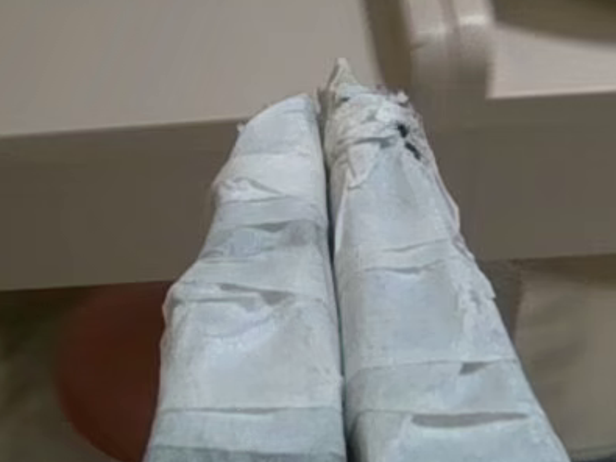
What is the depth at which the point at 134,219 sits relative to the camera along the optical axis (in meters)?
0.399

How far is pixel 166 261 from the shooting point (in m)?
0.420

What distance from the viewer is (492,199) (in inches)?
15.99

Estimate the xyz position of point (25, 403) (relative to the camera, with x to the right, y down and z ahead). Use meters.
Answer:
(-0.216, 0.131, 0.765)

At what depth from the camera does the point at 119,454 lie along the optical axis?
2.361 ft

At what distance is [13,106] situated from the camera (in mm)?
377

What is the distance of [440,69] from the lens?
0.360 metres

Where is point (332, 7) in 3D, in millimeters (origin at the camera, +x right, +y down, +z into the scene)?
(10, -93, 414)

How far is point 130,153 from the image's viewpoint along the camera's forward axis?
0.374 meters

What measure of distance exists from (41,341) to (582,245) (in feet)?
1.632

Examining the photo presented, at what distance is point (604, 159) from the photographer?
0.394 m

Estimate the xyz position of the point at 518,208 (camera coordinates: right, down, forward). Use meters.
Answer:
(0.084, -0.010, 0.411)

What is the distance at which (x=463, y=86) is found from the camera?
1.198ft
